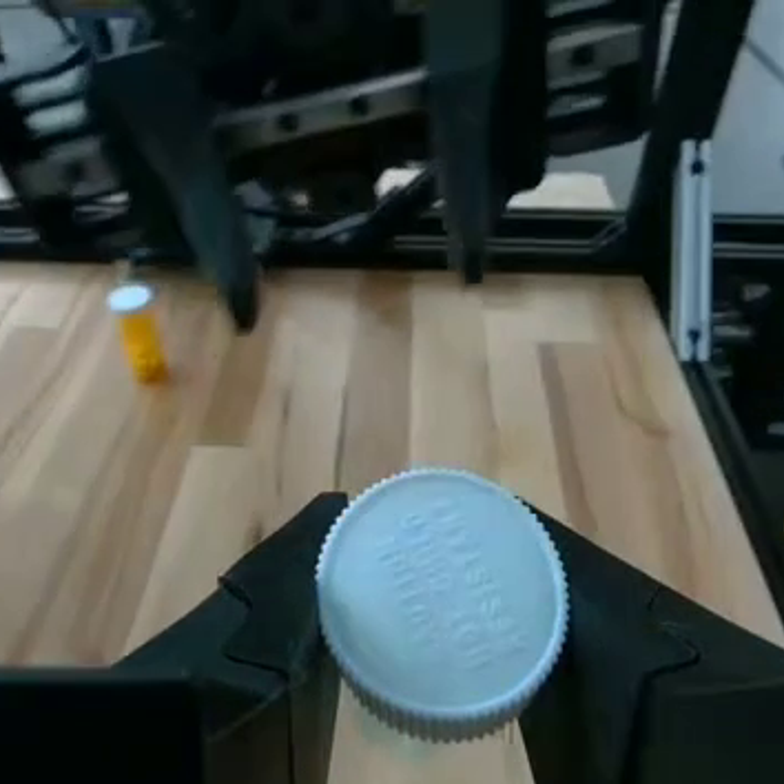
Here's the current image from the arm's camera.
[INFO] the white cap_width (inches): 1.0
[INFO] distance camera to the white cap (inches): 2.9
